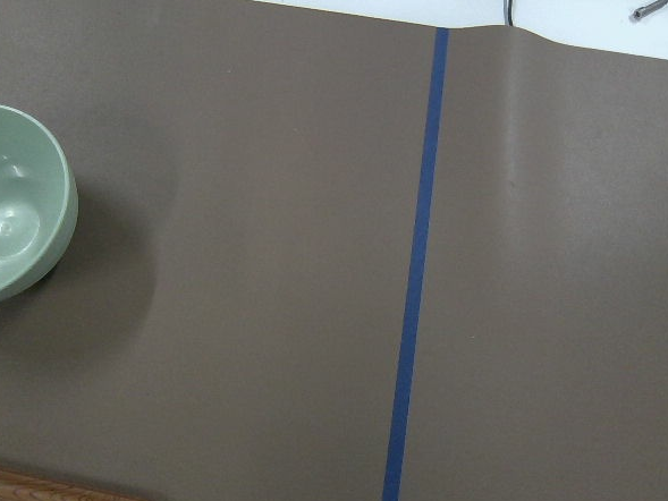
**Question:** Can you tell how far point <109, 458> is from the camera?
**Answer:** 32.5 centimeters

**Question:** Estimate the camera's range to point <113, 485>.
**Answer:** 32.0 centimeters

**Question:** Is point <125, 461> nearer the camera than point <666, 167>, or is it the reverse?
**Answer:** point <125, 461>

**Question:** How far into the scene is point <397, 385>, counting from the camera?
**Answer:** 34.2 centimeters

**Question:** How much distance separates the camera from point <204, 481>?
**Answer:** 32.2 centimeters

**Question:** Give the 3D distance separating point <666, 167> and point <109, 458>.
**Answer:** 43.8 centimeters

